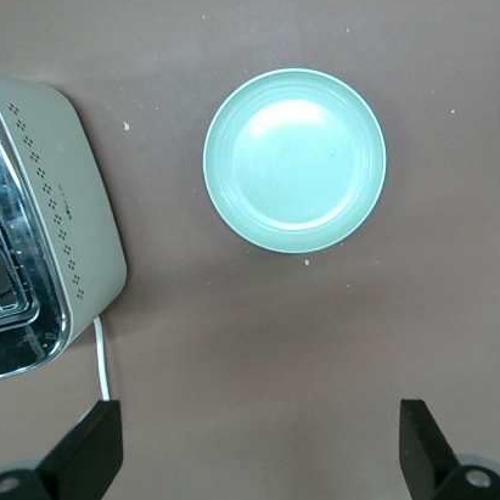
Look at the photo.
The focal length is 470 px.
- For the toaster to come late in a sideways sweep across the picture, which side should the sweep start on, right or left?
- Right.
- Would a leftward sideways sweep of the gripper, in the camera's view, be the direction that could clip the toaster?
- Yes.
